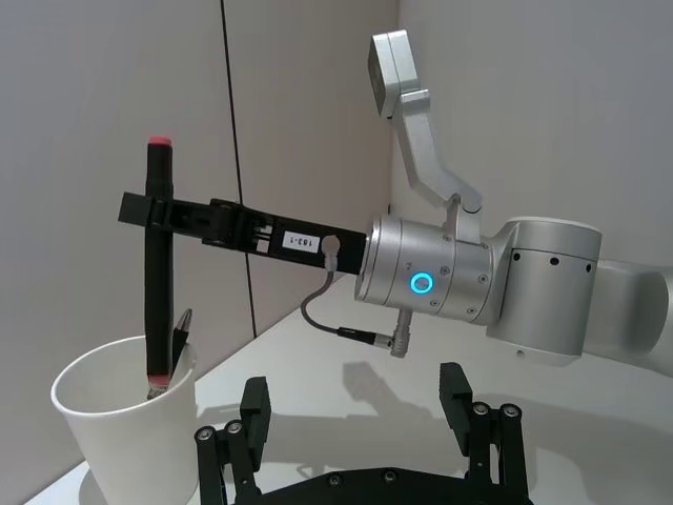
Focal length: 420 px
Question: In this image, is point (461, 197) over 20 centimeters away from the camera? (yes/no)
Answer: Yes.

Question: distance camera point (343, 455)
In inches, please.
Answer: 14.1 inches.

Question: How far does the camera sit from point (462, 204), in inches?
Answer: 10.2 inches.

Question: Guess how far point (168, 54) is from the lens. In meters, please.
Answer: 0.364 meters.

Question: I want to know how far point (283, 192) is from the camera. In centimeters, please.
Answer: 53.5 centimeters.

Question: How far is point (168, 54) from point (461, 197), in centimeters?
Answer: 28.7 centimeters.

